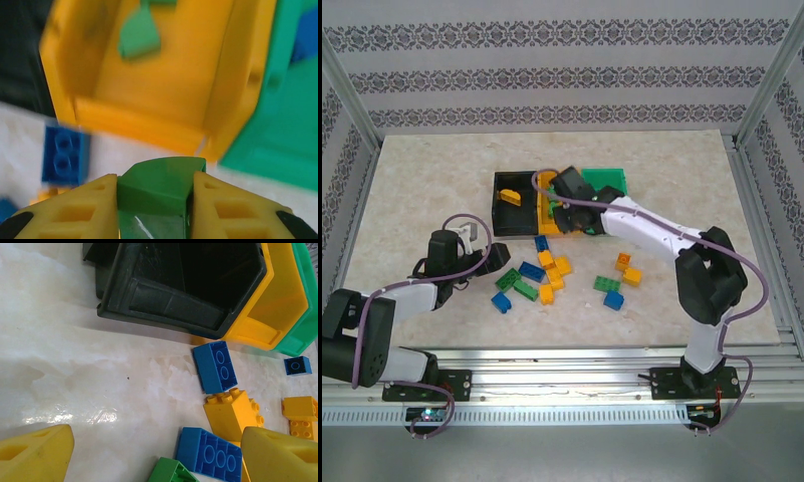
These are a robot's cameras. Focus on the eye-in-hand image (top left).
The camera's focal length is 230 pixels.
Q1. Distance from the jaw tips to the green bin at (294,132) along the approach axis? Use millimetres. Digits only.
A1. 93

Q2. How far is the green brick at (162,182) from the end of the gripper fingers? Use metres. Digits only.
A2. 0.019

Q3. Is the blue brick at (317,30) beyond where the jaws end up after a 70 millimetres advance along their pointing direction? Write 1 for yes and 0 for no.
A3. 1

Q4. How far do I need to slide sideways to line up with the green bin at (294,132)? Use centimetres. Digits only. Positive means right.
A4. +11.9

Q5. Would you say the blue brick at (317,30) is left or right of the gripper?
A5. right

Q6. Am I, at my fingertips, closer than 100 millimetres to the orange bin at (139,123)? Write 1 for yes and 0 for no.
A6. 1

